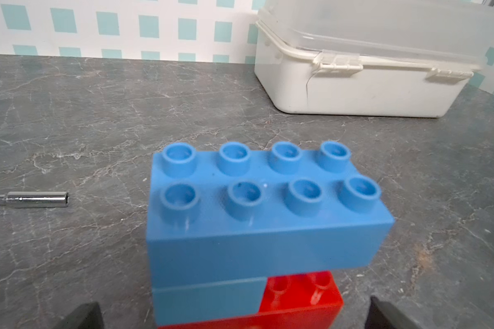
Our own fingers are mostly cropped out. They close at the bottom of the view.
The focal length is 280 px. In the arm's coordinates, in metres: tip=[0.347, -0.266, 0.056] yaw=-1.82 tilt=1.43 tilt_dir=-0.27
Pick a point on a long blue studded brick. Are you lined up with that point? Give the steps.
Long blue studded brick: at (213, 239)
Where the gripper would land, going straight down: (229, 323)
Gap right in the picture ≈ -0.010 m
Gap up in the picture ≈ -0.006 m, after correcting for the viewing angle (in raw pixels, the point is above the landing spot)
Picture right, in the arm's axes = (cos(yaw), sin(yaw)) = (cos(-1.82), sin(-1.82)) = (-0.247, -0.969)
Picture up, in the arm's axes = (-sin(yaw), cos(yaw)) = (0.969, -0.247)
Move = gap right · picture right + gap up · picture up = -0.010 · (-0.247, -0.969) + (-0.006) · (0.969, -0.247) = (-0.003, 0.011) m
New position = tip + move = (0.347, -0.266) + (-0.003, 0.011) = (0.344, -0.255) m
Distance to move = √((-0.003)² + 0.011²) = 0.011 m
Lined up (within 0.02 m)? 0.011 < 0.02, so yes
